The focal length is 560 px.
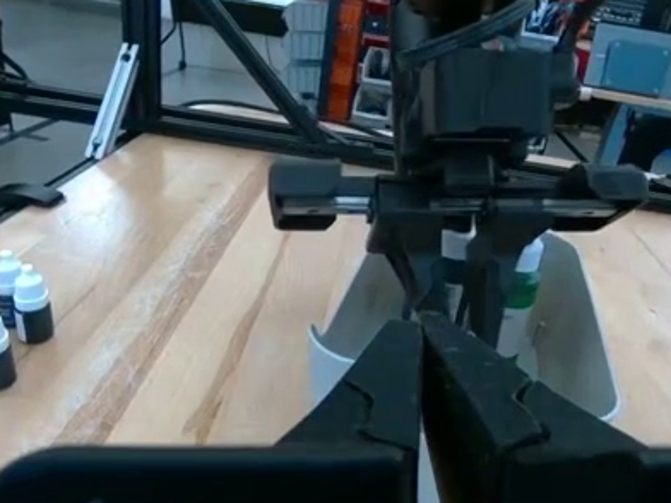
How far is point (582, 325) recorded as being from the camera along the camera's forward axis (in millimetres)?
304

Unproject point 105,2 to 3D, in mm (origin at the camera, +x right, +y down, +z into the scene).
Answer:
(-1903, -2067, 4641)

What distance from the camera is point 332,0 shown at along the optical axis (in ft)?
7.647

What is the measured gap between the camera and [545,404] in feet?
0.222

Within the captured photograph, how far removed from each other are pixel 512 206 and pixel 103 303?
0.915 ft

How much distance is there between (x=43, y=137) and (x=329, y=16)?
5.649 feet

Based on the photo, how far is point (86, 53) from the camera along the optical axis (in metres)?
3.572

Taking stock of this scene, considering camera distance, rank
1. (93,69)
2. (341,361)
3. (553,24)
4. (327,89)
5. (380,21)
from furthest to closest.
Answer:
(93,69), (327,89), (380,21), (553,24), (341,361)

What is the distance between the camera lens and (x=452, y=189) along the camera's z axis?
0.260 m

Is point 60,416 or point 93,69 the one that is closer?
point 60,416

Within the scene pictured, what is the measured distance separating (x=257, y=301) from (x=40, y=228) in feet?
0.663

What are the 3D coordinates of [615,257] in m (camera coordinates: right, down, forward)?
(0.285, 0.006, 0.552)

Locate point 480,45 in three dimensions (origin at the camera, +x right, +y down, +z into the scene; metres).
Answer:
(0.062, -0.088, 0.231)

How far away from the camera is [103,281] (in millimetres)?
411

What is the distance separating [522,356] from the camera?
37.5 centimetres

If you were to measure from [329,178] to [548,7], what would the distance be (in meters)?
2.119

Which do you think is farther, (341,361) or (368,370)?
(341,361)

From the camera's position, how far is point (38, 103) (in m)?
0.721

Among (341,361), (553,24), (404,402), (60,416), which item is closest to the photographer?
(404,402)

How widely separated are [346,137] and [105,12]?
4899 mm

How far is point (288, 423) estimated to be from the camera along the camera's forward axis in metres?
0.309

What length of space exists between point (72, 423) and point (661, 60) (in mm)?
2328
